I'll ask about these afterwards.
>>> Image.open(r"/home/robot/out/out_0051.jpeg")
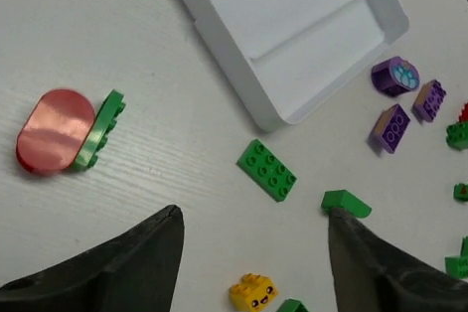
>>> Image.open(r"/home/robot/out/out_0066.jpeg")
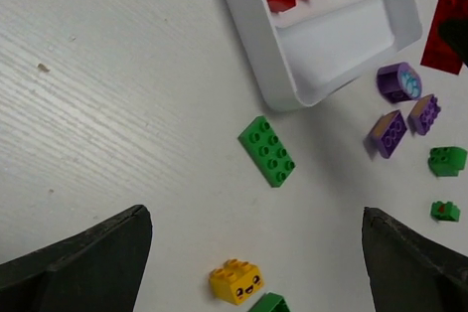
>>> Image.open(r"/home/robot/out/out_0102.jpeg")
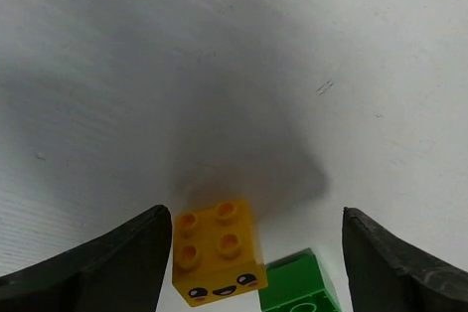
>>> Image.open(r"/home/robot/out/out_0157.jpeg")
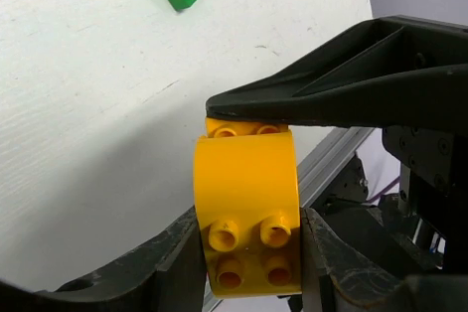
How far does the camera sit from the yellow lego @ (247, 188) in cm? 12.3
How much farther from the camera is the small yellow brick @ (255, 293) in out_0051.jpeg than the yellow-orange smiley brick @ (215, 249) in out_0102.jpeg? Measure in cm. 20.4
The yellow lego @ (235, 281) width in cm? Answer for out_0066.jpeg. 4.3
